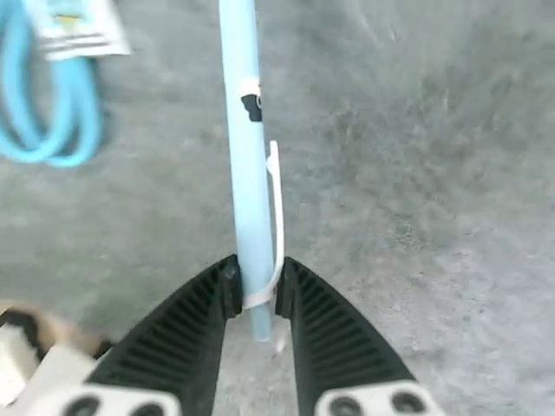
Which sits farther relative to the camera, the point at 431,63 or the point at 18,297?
the point at 18,297

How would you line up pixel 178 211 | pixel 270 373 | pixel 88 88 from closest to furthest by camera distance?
pixel 88 88, pixel 178 211, pixel 270 373

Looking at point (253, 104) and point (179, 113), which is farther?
point (179, 113)

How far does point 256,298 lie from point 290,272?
15mm

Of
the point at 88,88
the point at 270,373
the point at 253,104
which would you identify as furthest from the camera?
the point at 270,373

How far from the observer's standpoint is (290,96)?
175 millimetres

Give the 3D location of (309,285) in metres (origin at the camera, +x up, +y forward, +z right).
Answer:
(-0.024, 0.119, 0.007)

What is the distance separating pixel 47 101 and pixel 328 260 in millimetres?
152

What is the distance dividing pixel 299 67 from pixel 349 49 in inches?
0.88

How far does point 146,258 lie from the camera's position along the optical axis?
0.199m

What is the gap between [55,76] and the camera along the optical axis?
16.6cm

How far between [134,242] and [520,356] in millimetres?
242

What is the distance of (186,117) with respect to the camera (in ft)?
0.577

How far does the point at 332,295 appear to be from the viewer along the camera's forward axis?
0.112 metres

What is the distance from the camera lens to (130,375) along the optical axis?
80 mm

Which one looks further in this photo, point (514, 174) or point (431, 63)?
point (514, 174)

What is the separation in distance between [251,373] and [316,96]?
0.540ft

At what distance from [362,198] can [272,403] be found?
0.476 feet

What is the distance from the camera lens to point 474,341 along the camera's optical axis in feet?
0.788

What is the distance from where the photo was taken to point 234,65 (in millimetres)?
126

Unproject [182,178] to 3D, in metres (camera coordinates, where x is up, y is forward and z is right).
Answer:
(0.014, 0.186, -0.049)

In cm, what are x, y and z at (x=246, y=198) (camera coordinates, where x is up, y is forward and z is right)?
(0.3, 12.9, -1.3)

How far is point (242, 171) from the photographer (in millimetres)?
128
